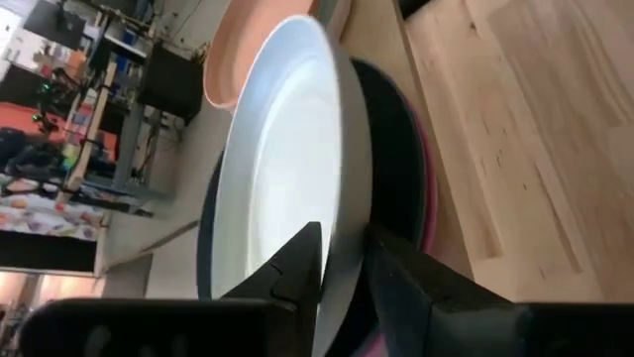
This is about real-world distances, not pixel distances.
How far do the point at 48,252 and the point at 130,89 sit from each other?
252.8 centimetres

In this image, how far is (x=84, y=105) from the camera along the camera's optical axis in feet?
10.545

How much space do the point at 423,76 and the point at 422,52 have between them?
0.036 m

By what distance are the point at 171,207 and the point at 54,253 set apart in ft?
7.737

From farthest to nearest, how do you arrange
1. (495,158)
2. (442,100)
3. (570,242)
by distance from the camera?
(442,100) → (495,158) → (570,242)

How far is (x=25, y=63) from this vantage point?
3.506 m

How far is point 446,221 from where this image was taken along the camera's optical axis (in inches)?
6.09

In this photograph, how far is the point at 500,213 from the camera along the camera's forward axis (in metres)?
0.274

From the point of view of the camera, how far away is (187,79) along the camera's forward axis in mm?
3469

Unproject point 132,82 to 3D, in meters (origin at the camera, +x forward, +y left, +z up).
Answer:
(3.517, 2.066, 1.086)

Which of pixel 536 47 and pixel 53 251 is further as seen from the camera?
pixel 53 251

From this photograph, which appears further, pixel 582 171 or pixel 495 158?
pixel 495 158

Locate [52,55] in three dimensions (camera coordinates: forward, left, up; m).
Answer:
(3.684, 3.090, 1.463)

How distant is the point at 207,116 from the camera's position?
3.246 m

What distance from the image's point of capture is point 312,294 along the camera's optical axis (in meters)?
0.069

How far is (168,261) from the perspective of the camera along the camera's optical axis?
284.2 cm

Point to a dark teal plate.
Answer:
(390, 149)

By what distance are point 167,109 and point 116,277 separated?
206.2cm
